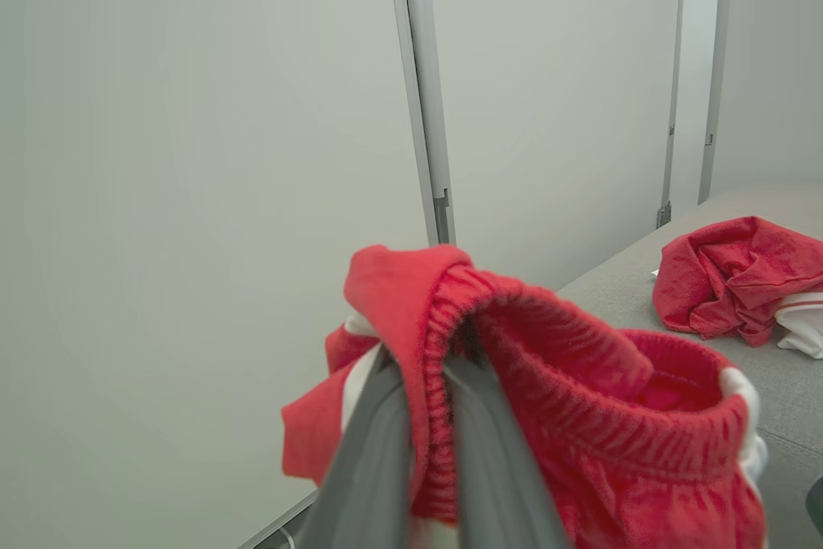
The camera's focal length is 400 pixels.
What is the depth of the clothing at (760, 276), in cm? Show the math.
Physical span ~ 13.0 cm
Edges: (749, 344), (770, 222)
Span in pixels = sqrt((770 - 749)**2 + (344 - 222)**2) = 124 px
Distance from the camera = focal length * physical span / span in pixels = 400 * 13.0 / 124 = 41.9 cm
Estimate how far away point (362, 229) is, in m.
0.638
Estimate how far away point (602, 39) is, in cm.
98.0
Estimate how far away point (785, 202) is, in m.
0.811
